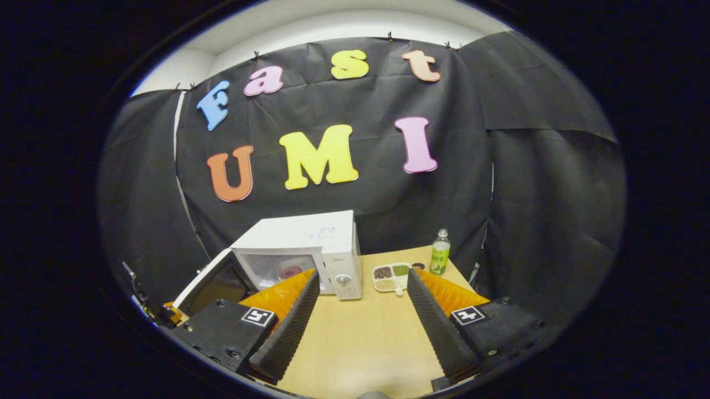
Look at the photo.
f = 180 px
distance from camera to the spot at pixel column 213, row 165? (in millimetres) Measured from the camera, the spot at pixel column 213, row 165 is 697 millimetres away.
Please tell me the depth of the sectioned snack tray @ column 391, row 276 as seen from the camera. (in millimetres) The sectioned snack tray @ column 391, row 276 appears at a camera distance of 612 millimetres.
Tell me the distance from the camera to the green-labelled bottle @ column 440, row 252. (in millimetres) The green-labelled bottle @ column 440, row 252 appears at a camera distance of 527 millimetres.
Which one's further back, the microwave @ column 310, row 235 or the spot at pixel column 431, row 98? Looking at the microwave @ column 310, row 235 and the spot at pixel column 431, row 98, the one further back is the spot at pixel column 431, row 98.
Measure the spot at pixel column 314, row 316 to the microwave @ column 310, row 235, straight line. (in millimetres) The distance separating the spot at pixel column 314, row 316 and the microwave @ column 310, row 235 is roughly 316 millimetres.
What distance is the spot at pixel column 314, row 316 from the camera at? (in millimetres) The range from the camera to the spot at pixel column 314, row 316 is 458 millimetres.
